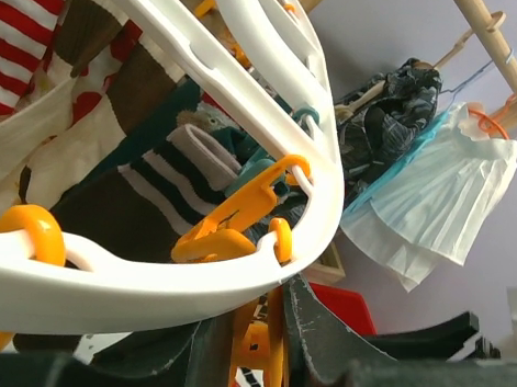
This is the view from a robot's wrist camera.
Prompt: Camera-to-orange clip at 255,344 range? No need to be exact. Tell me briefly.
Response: Depth: 12 centimeters.

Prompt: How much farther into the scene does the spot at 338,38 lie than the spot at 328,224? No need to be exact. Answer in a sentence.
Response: My estimate is 60 centimeters.

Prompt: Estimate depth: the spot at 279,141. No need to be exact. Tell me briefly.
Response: 17 centimeters or so.

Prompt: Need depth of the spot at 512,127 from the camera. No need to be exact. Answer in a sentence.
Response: The depth is 79 centimeters.

